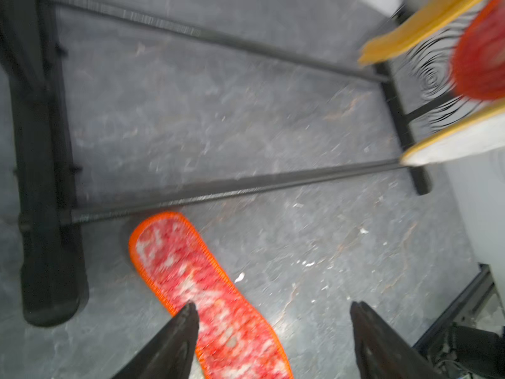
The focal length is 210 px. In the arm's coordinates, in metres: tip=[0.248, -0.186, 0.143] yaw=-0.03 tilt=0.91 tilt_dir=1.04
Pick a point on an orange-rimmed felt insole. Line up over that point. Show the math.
Orange-rimmed felt insole: pixel (239, 348)
Going straight down, the gripper lands at: (202, 286)
Error right in the image: about 0.039 m
Error up in the image: about -0.053 m
Image right, in the arm's axes = (cos(yaw), sin(yaw)) = (cos(-0.03), sin(-0.03)) = (1.000, -0.030)
Image up, in the arm's axes = (-sin(yaw), cos(yaw)) = (0.030, 1.000)
Move = error right * image right + error up * image up = 0.039 * (1.000, -0.030) + (-0.053) * (0.030, 1.000) = (0.037, -0.054) m
New position = tip + move = (0.248, -0.186) + (0.037, -0.054) = (0.285, -0.240) m
Distance to move = sqrt(0.037^2 + (-0.054)^2) = 0.065 m
Already lined up (within 0.02 m)? 0.065 >= 0.02, so no
